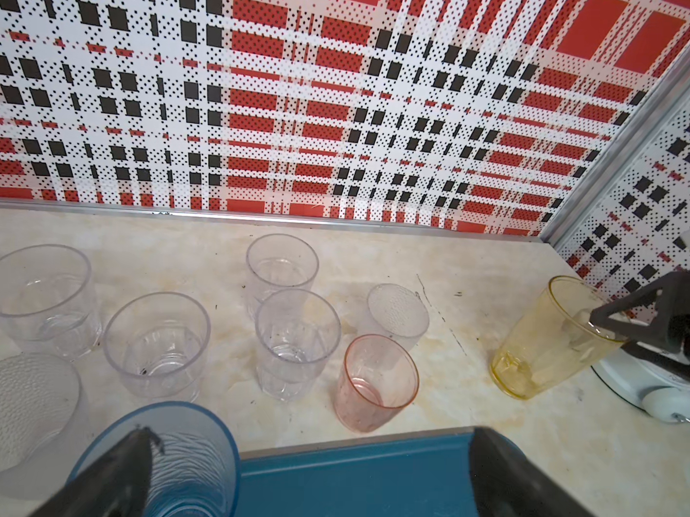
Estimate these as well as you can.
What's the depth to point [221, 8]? 39.1 centimeters
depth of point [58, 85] 38.9 centimeters
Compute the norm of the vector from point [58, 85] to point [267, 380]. 44.5 centimeters
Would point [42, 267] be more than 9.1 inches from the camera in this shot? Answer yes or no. Yes
